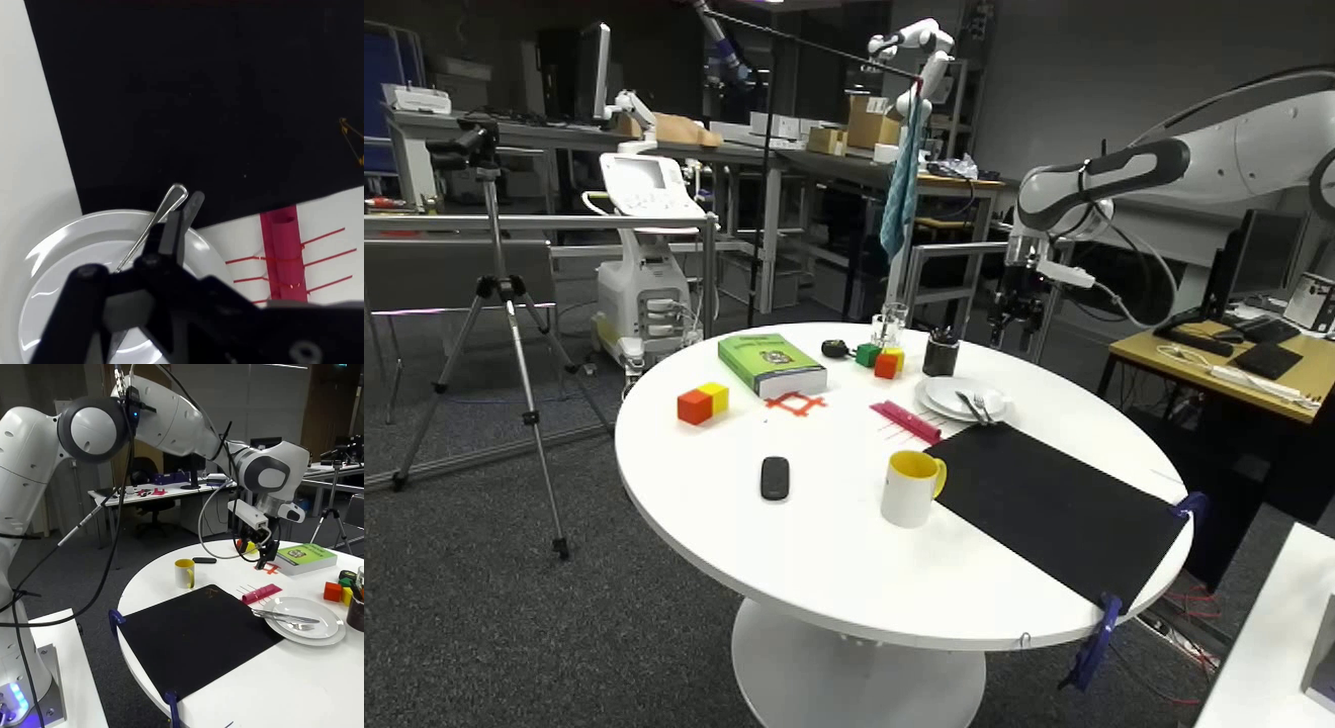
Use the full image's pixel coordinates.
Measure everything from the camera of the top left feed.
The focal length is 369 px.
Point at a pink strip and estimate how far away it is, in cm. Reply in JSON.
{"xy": [287, 243], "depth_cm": 38.2}
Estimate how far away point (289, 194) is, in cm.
39.9
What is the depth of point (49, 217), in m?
0.360
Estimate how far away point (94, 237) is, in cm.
35.0
